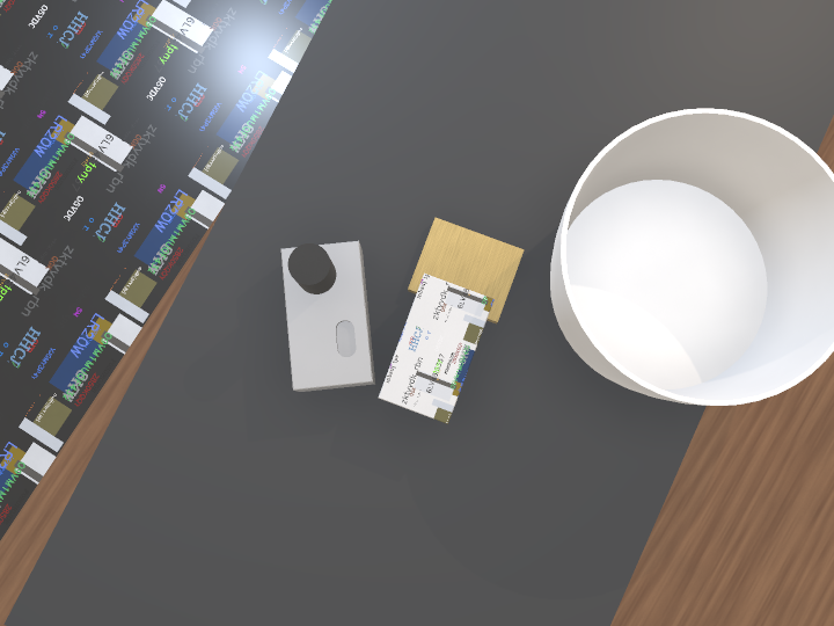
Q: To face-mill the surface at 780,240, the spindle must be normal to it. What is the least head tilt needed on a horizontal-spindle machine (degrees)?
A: roughly 7°
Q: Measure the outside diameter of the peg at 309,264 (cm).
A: roughly 2 centimetres
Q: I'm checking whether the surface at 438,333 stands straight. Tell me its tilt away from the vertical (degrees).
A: roughly 82°
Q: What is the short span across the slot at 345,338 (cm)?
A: roughly 1 centimetre
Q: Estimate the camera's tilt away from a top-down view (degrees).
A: roughly 7°
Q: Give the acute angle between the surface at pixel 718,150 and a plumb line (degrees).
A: roughly 5°
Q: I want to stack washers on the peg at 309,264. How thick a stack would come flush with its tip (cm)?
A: roughly 3 centimetres
